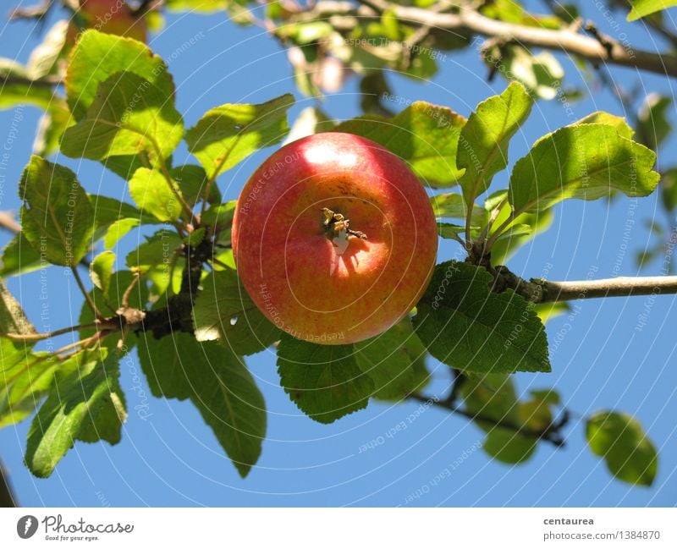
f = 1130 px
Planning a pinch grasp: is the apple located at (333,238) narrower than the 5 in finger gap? Yes.
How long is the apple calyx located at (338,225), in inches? Roughly 0.7 in.
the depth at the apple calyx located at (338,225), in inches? Roughly 14.2 in.
